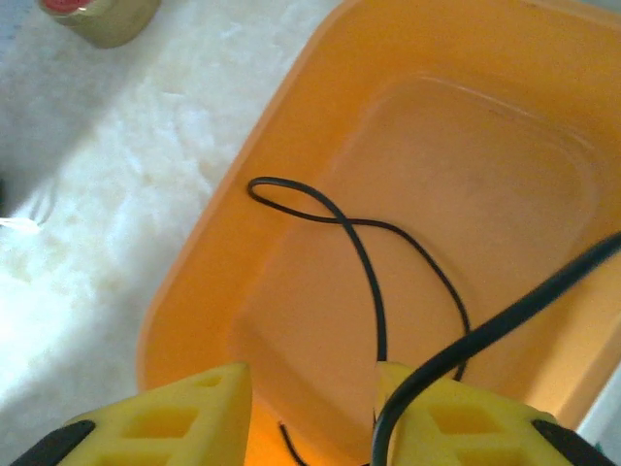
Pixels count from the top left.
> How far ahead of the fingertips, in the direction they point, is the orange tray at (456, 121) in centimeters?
14.4
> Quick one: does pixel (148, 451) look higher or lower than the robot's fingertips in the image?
lower
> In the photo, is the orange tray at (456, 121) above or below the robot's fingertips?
above
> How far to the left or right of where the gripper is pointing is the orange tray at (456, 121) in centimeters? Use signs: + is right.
7.9
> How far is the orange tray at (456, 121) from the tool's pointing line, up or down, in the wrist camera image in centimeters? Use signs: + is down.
-3.9
